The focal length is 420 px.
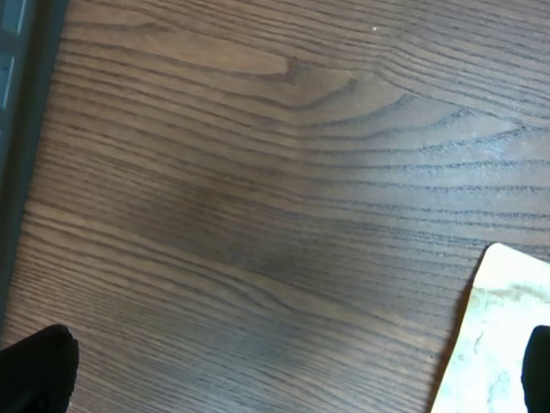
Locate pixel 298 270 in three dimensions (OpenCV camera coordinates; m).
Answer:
(0.014, 0.037, 0.245)

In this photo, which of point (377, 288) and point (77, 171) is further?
point (77, 171)

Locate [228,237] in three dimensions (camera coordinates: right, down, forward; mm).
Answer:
(-27, 18, 249)

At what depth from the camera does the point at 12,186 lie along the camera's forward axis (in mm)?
251

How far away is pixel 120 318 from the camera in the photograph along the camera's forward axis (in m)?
0.26

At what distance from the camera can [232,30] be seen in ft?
0.79

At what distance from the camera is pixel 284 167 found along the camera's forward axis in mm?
241

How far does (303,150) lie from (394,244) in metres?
0.07

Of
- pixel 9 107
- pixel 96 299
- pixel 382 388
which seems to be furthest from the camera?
pixel 96 299

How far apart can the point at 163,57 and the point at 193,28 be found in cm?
2.4

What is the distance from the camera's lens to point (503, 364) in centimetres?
22.9

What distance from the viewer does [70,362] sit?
0.305 ft

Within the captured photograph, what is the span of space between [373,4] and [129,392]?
0.890ft

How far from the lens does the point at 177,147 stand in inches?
9.84

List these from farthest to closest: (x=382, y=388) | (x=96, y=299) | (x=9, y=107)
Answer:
(x=96, y=299) → (x=382, y=388) → (x=9, y=107)

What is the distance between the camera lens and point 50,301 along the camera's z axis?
0.885 ft

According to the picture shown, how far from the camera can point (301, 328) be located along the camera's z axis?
0.25 metres

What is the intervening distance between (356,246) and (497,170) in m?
0.09

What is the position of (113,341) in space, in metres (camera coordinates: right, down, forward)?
(-0.099, 0.083, 0.265)

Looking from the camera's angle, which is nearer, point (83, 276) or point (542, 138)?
point (542, 138)

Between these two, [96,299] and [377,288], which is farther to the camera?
[96,299]

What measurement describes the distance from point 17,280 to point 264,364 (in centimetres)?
16.4

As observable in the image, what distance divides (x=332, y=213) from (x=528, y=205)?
107mm
